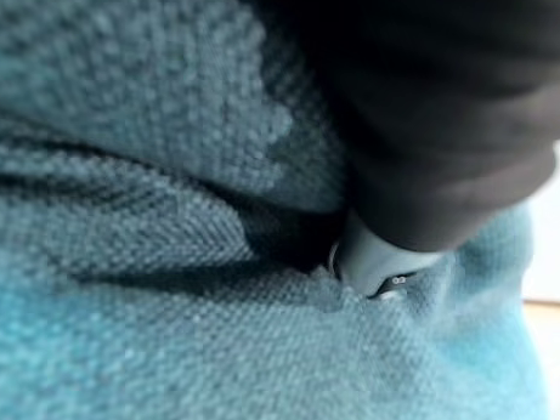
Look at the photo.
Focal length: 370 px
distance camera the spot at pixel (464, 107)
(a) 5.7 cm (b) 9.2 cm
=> (a)
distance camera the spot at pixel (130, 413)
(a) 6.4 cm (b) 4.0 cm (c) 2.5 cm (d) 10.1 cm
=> (a)
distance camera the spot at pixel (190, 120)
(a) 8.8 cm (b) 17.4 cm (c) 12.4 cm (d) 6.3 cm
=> (d)
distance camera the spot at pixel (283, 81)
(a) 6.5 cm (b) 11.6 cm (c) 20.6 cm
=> (a)
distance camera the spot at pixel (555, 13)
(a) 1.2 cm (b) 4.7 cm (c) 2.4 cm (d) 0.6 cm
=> (b)
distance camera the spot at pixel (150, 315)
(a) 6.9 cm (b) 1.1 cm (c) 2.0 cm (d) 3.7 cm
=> (a)
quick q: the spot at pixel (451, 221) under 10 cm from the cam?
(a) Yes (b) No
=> (a)
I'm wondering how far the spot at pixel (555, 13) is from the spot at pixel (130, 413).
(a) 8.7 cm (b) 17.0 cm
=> (a)
